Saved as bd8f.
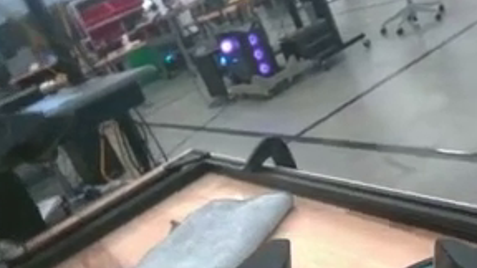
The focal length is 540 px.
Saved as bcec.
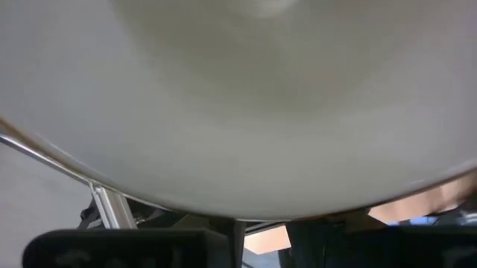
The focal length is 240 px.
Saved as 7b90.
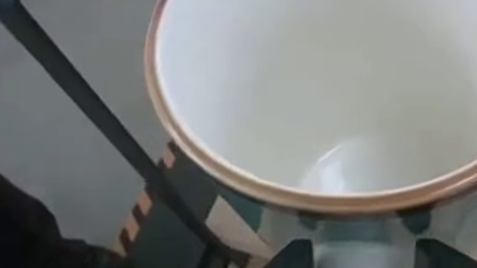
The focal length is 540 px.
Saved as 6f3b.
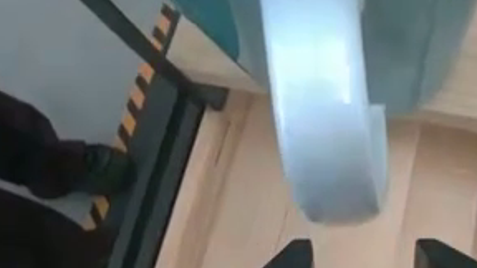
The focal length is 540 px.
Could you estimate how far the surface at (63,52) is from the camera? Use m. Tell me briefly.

About 1.27m.

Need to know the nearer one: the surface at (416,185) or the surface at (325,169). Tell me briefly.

That would be the surface at (325,169).

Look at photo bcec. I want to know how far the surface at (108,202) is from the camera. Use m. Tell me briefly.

Roughly 0.23m.

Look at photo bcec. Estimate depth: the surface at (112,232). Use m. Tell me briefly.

The surface at (112,232) sits about 0.04m away.

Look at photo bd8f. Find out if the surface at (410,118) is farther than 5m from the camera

Nope

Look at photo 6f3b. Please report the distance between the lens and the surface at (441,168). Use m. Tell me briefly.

0.21m, roughly.

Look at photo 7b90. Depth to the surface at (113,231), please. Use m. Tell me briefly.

Approximately 1.16m.

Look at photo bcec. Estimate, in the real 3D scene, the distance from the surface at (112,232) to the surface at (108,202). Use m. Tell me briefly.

Approximately 0.22m.

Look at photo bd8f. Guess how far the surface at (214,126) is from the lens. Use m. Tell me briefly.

I'd estimate 4.79m.

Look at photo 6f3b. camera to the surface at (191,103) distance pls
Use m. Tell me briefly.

The surface at (191,103) sits about 0.25m away.

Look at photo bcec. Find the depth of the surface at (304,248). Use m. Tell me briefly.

0.07m, roughly.

